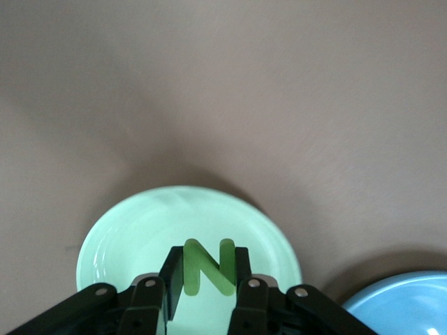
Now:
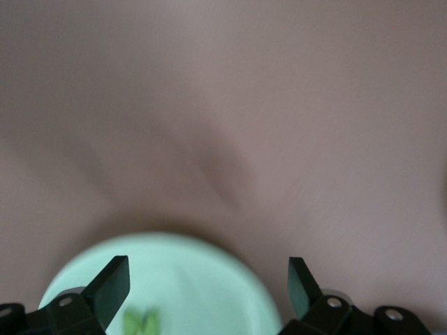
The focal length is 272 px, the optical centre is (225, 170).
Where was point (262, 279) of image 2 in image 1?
[278, 225]
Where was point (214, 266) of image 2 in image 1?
[232, 212]
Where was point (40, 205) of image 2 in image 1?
[69, 167]
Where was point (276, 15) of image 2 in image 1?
out of view
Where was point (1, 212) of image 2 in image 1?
[36, 175]
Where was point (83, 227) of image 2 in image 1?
[109, 186]
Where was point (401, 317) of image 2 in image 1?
on the gripper
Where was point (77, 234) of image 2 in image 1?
[105, 192]
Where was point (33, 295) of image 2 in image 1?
[71, 250]
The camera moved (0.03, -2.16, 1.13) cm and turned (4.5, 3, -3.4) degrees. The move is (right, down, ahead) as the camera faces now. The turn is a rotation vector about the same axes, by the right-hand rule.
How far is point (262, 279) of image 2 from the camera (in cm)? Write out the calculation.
Match in image 1: (278, 225)
Lens distortion: small
Without the rotation = (278, 225) rotated by (-4.5, -3, 3.4) degrees = (260, 250)
Disparity in y = 250 − 279 = -29 px
Pixels from centre = 250 − 170 = 80 px
Depth = (focal length × move down − pixels from centre × move ahead) ÷ disparity = (272 × (-2.16) − 80 × 1.13) ÷ (-29) = (-587.52 − 90.4) ÷ (-29) = -677.92 ÷ (-29) = 23.4 cm
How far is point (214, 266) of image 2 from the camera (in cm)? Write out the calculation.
Match in image 1: (232, 212)
Lens distortion: small
Without the rotation = (232, 212) rotated by (-4.5, -3, 3.4) degrees = (215, 234)
Disparity in y = 234 − 266 = -32 px
Pixels from centre = 234 − 170 = 64 px
Depth = (focal length × move down − pixels from centre × move ahead) ÷ disparity = (272 × (-2.16) − 64 × 1.13) ÷ (-32) = (-587.52 − 72.32) ÷ (-32) = -659.84 ÷ (-32) = 20.6 cm
